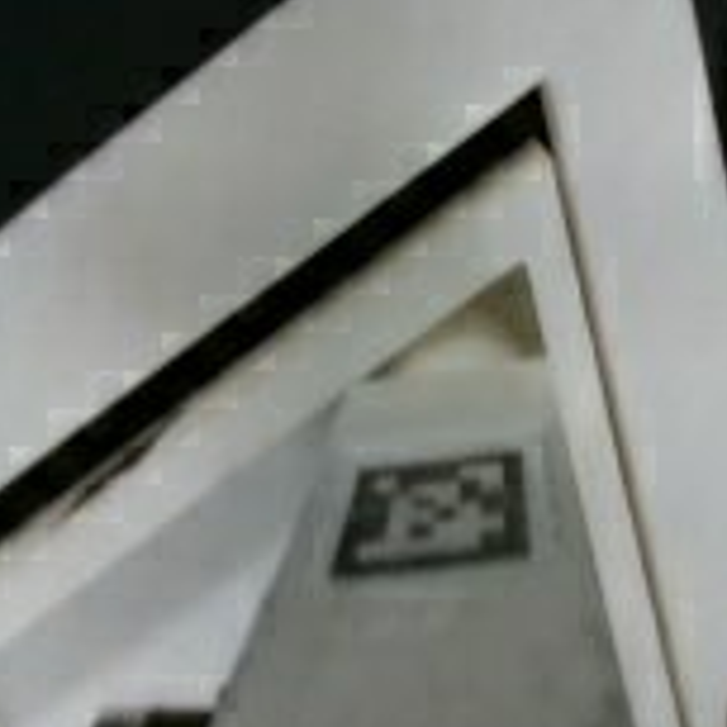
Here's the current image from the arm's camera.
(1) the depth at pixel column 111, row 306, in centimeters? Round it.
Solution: Close to 12 centimeters.
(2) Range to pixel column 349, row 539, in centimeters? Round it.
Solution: About 8 centimeters from the camera.
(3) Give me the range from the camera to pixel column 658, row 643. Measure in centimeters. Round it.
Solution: Depth: 11 centimeters.
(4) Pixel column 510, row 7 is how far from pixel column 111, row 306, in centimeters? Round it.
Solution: Somewhere around 6 centimeters.
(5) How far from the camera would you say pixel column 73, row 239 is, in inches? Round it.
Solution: 5 inches, roughly.
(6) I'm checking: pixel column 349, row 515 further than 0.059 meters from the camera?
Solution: yes
